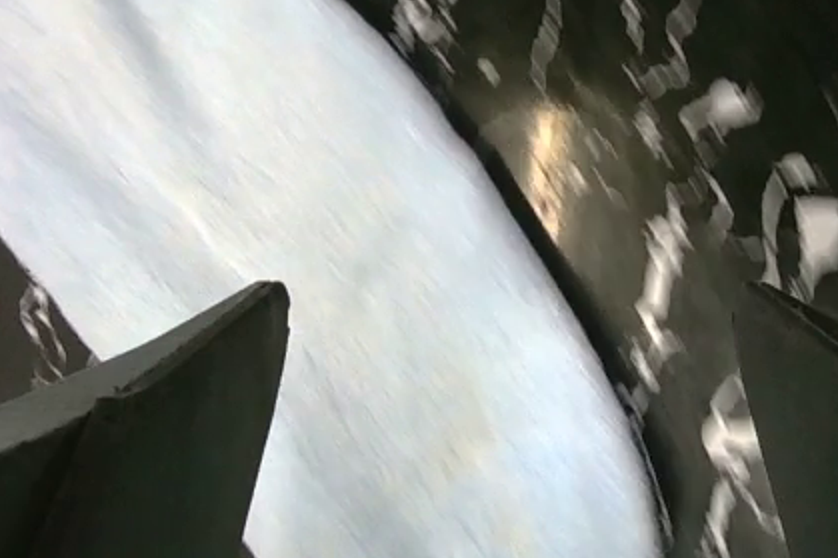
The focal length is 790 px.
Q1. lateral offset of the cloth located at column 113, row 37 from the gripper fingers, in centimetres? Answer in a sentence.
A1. The lateral offset of the cloth located at column 113, row 37 from the gripper fingertips is 17.4cm left.

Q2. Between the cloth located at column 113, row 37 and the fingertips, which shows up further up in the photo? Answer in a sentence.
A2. In the photo, the cloth located at column 113, row 37 appears further up.

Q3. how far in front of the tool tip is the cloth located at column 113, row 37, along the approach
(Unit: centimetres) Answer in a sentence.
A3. In the gripper's forward direction, the gap from the tips to the cloth located at column 113, row 37 measures 19.2cm.

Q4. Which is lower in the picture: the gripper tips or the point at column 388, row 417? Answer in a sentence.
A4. The point at column 388, row 417 is lower in the picture.

